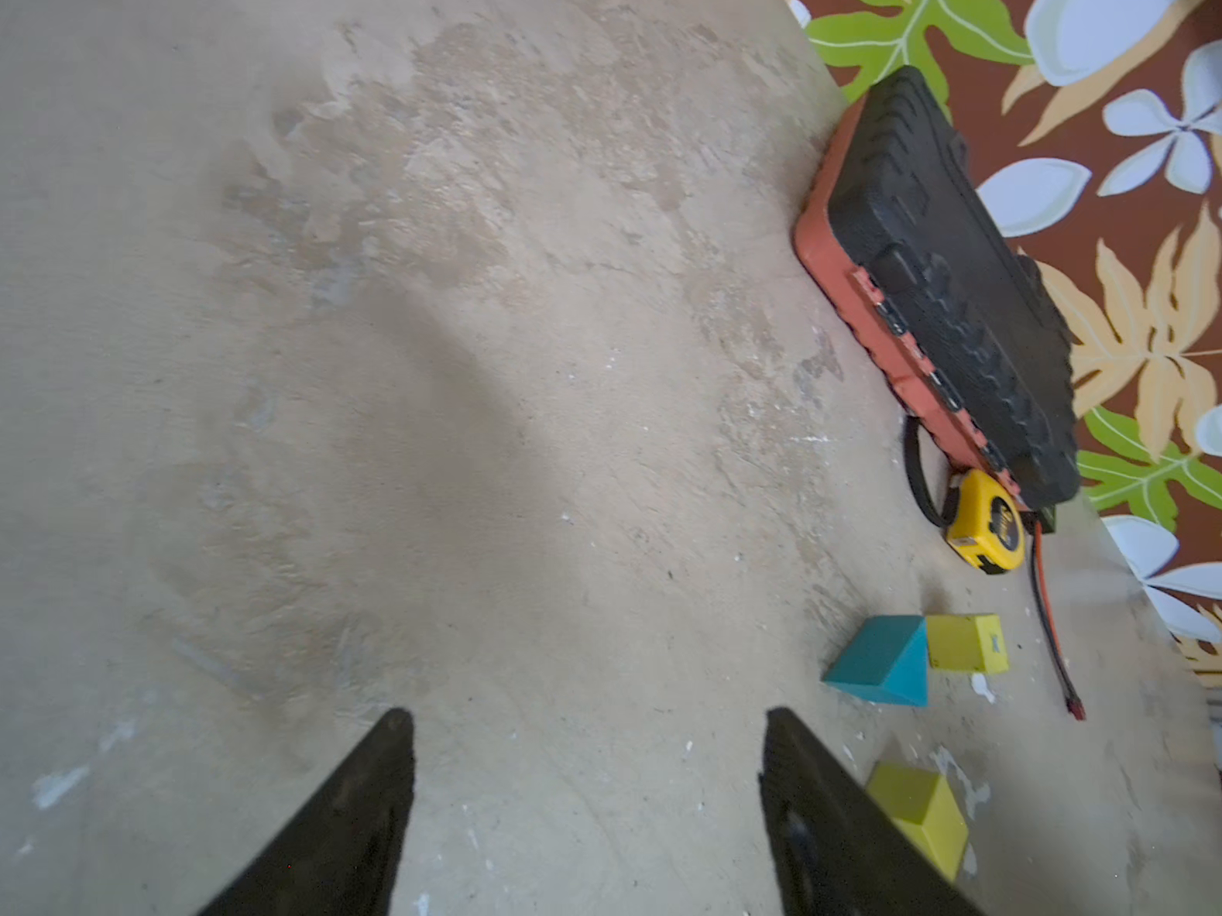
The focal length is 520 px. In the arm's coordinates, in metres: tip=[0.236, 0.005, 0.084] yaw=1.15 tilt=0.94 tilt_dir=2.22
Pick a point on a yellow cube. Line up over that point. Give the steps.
Yellow cube: at (911, 791)
Spot straight below the gripper: (439, 703)
Gap right in the picture ≈ 0.216 m
Gap up in the picture ≈ -0.048 m
Picture right, in the arm's axes = (cos(yaw), sin(yaw)) = (cos(1.15), sin(1.15)) = (0.408, 0.913)
Picture up, in the arm's axes = (-sin(yaw), cos(yaw)) = (-0.913, 0.408)
Move = gap right * picture right + gap up * picture up = 0.216 * (0.408, 0.913) + (-0.048) * (-0.913, 0.408) = (0.132, 0.178) m
Goal = tip + move = (0.236, 0.005) + (0.132, 0.178) = (0.368, 0.183) m
Length of the move = sqrt(0.132^2 + 0.178^2) = 0.222 m
Lined up before moving (within 0.02 m)? 0.222 >= 0.02, so no
